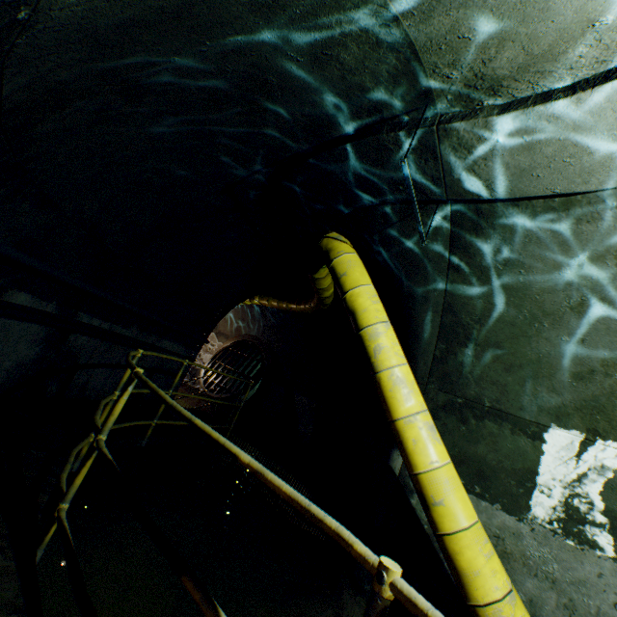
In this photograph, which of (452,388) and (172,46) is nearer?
(172,46)

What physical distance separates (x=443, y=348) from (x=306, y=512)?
3.29 m

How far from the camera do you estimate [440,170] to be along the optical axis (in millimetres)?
2676

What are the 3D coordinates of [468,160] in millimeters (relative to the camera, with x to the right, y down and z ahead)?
(1281, -1188, 2477)

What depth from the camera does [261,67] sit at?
83.4 inches

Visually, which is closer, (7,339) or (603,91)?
(603,91)

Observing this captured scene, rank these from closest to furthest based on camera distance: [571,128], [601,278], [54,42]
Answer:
[54,42]
[571,128]
[601,278]

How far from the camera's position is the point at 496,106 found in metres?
2.12

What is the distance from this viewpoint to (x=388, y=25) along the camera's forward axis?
1.67 m

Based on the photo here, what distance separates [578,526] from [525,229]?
9.18 ft

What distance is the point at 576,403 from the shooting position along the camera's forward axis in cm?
309

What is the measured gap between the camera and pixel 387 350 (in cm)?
321

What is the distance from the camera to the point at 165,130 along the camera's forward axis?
2943 mm

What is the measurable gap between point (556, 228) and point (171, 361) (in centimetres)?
644

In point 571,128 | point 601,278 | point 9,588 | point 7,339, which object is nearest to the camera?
point 9,588

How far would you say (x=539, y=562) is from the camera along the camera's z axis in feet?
9.57

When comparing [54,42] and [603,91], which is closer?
[54,42]

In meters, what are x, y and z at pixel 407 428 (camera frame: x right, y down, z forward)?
(0.94, 1.14, 2.94)

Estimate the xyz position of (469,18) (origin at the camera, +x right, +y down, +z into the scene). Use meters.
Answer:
(0.82, -1.48, 1.57)

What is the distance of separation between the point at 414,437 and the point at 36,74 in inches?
139

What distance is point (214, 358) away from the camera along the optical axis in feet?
40.4

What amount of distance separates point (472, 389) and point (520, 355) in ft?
2.16

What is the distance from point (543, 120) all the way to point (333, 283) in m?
4.46
